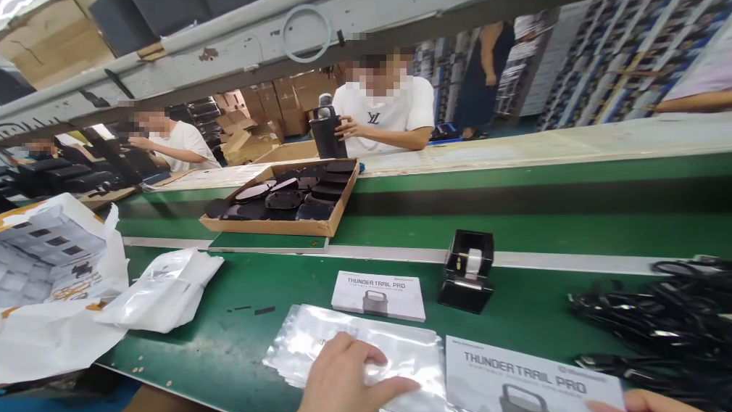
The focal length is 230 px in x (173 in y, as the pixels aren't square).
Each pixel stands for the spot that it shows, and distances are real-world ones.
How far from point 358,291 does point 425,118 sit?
94.4 cm

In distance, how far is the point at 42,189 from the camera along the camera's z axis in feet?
3.391

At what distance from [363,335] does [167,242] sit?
0.635 metres

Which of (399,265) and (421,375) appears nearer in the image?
(421,375)

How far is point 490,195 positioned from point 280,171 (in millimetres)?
661

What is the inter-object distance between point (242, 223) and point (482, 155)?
0.783 meters

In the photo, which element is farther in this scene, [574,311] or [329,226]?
[329,226]

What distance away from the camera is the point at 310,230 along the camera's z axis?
45.7cm

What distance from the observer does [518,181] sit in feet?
2.448

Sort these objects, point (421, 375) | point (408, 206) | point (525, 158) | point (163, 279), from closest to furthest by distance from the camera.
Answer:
point (421, 375)
point (163, 279)
point (408, 206)
point (525, 158)

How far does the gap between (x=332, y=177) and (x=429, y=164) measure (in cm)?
35.5

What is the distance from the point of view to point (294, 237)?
0.482 meters

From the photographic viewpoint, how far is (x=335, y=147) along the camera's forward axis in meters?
0.869

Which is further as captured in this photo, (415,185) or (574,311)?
(415,185)

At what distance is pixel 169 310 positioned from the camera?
287mm

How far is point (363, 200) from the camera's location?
760mm

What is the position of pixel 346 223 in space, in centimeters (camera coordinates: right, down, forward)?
(-5.5, 6.2, 61.4)

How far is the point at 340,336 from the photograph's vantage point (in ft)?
0.856

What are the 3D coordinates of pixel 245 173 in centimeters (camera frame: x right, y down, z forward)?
(-58.9, -22.0, 103.3)

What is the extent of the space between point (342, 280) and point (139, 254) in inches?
22.98

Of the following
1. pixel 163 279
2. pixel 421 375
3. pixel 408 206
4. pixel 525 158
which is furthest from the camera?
pixel 525 158

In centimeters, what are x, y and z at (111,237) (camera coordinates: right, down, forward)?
(-57.3, 9.3, 37.9)

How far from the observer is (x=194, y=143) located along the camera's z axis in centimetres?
126.6
